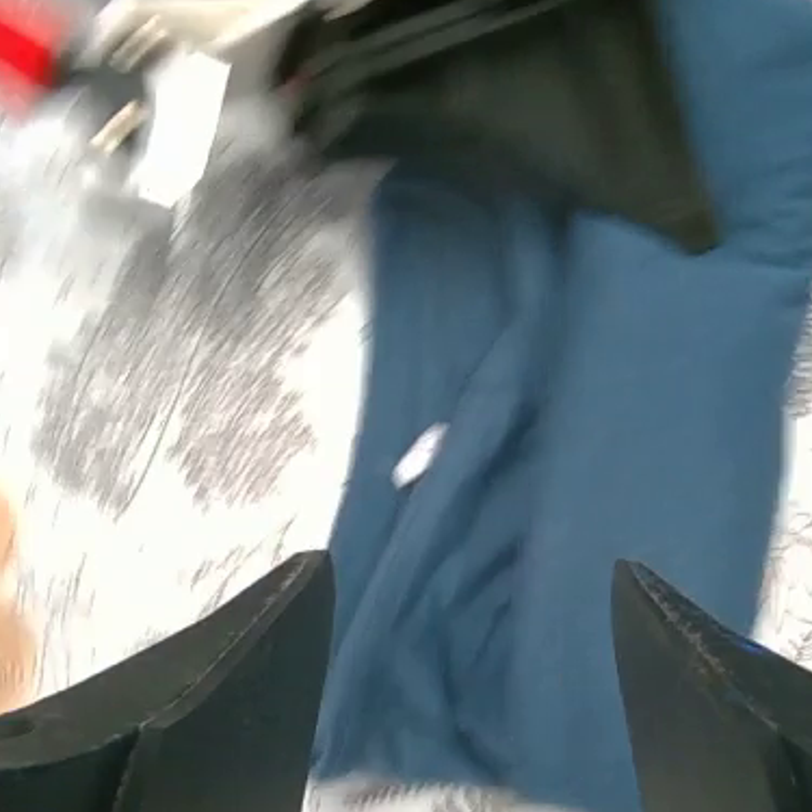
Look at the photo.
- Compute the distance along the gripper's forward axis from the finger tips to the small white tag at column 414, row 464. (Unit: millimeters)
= 94
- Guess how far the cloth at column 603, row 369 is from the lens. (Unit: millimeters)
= 257
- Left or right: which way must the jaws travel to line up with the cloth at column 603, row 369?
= right
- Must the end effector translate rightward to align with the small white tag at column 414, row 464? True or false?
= false
